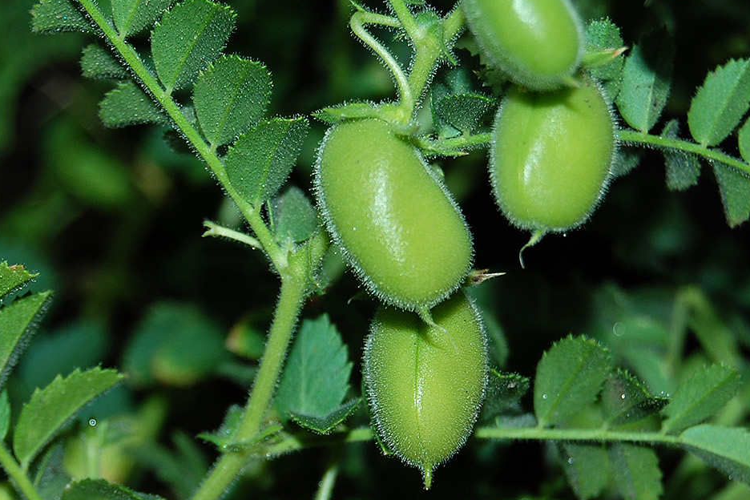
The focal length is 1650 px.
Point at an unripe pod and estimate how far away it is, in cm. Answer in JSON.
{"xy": [392, 214], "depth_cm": 18.3}
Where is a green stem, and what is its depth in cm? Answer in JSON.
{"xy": [244, 428], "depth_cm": 20.2}
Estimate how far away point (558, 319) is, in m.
0.249
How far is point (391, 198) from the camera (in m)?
0.183
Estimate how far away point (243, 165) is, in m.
0.200
